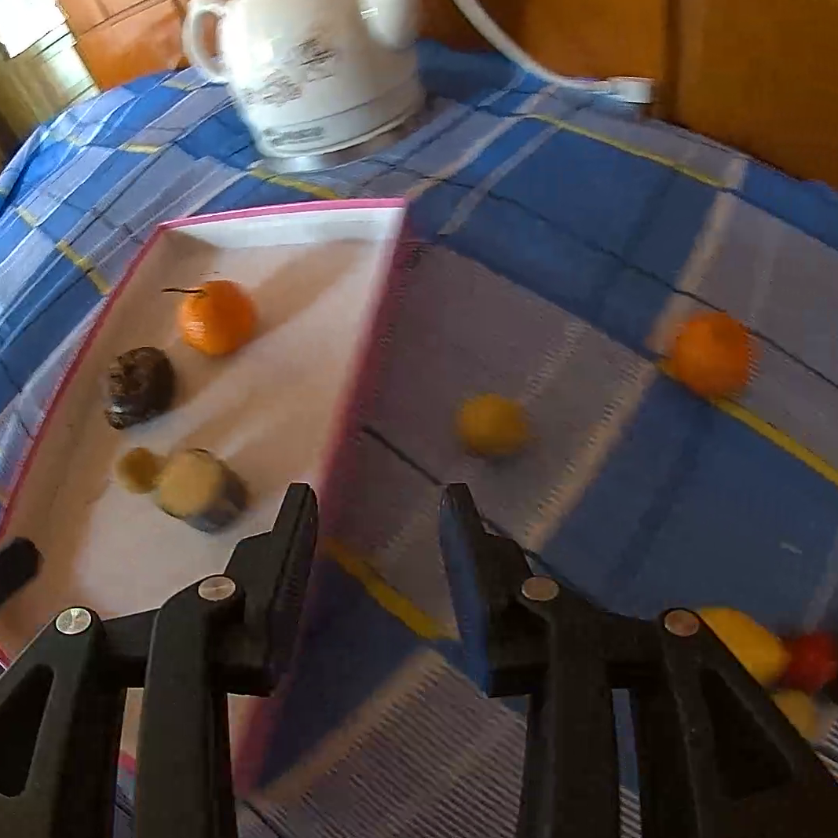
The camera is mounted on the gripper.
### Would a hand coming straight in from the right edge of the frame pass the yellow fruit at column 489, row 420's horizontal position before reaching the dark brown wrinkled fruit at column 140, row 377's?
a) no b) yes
b) yes

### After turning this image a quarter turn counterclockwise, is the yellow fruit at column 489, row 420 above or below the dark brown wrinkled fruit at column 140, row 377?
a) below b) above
b) above

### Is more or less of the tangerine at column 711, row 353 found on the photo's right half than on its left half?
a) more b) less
a) more

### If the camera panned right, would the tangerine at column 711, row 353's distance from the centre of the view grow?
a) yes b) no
b) no

